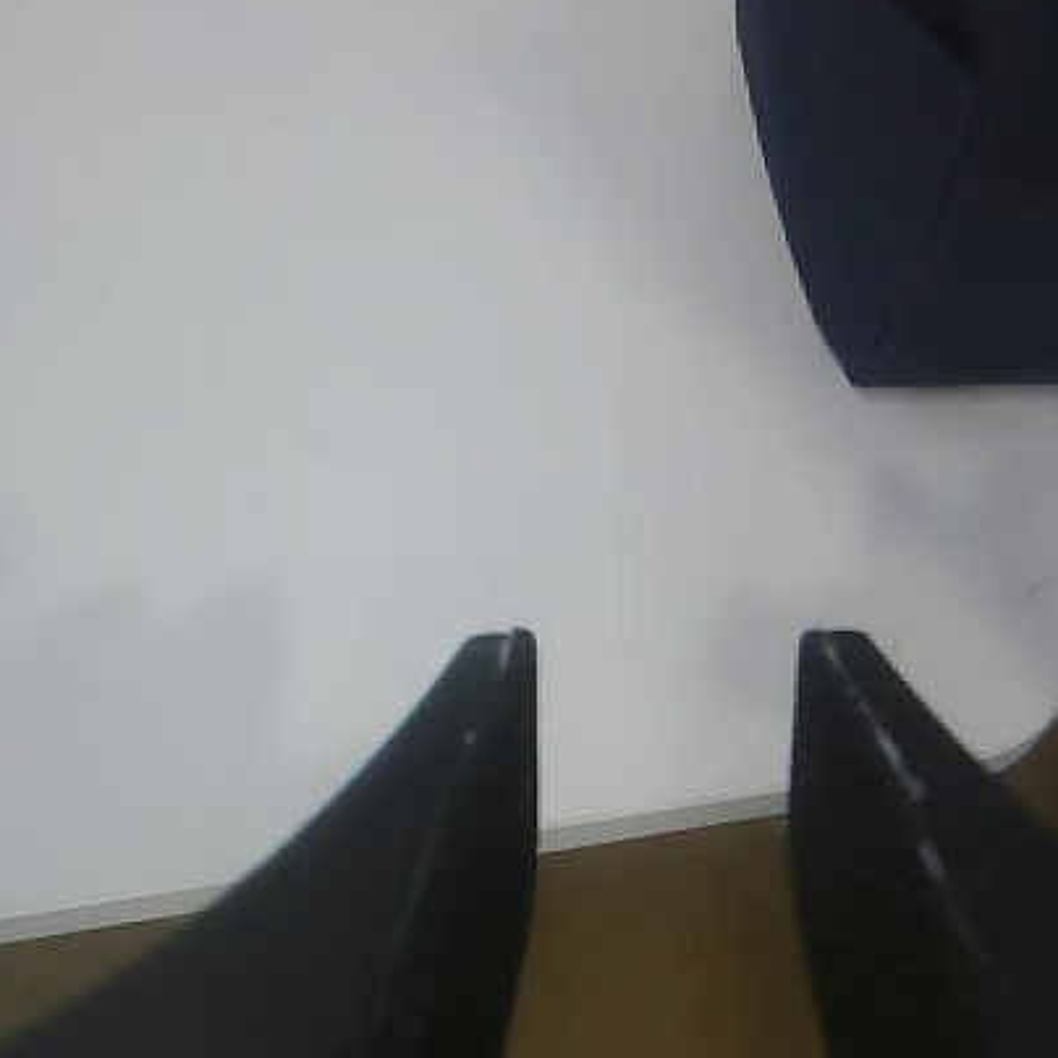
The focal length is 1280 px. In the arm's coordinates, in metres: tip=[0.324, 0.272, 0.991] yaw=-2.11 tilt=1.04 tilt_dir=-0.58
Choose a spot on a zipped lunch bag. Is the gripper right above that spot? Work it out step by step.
Zipped lunch bag: at (1038, 90)
Spot straight below the gripper: below the picture
Offset right in the picture ≈ 0.096 m
Offset up in the picture ≈ 0.206 m
Picture right, in the arm's axes = (cos(yaw), sin(yaw)) = (cos(-2.11), sin(-2.11)) = (-0.513, -0.858)
Picture up, in the arm's axes = (-sin(yaw), cos(yaw)) = (0.858, -0.513)
Move = offset right × picture right + offset up × picture up = 0.096 × (-0.513, -0.858) + 0.206 × (0.858, -0.513) = (0.128, -0.188) m
Target = tip + move = (0.324, 0.272) + (0.128, -0.188) = (0.452, 0.084) m
Length of the move = √(0.128² + (-0.188)²) = 0.227 m
Lined up (within 0.02 m)? 0.227 ≥ 0.02, so no
